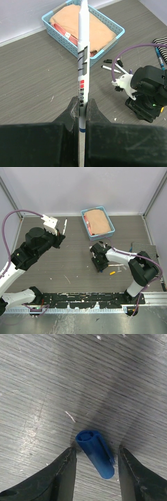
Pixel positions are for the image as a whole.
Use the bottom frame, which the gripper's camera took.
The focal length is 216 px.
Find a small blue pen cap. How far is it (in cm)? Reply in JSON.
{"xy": [97, 455], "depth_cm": 14.0}
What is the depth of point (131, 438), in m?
0.14
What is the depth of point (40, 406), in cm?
12.7
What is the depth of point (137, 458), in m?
0.15
